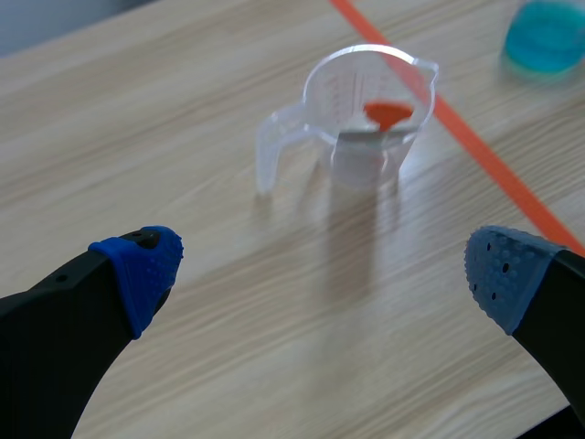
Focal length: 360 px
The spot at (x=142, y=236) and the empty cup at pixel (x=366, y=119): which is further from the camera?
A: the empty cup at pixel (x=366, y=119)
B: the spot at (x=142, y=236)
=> A
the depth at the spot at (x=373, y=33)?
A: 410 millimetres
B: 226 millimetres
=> A
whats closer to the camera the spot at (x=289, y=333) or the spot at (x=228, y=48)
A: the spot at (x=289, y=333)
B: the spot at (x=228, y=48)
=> A
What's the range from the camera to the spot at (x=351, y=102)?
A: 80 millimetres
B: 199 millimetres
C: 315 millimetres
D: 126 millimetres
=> C
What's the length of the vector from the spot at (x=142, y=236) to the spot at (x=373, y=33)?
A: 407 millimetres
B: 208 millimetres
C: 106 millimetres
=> A
